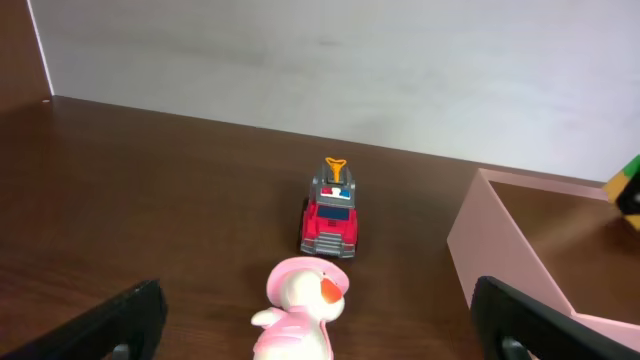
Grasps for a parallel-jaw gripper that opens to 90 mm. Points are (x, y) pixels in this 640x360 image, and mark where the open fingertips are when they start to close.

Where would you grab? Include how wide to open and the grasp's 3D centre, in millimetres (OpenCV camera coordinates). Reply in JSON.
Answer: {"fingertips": [[299, 199], [360, 207]], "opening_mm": 66, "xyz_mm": [10, 24, 350]}

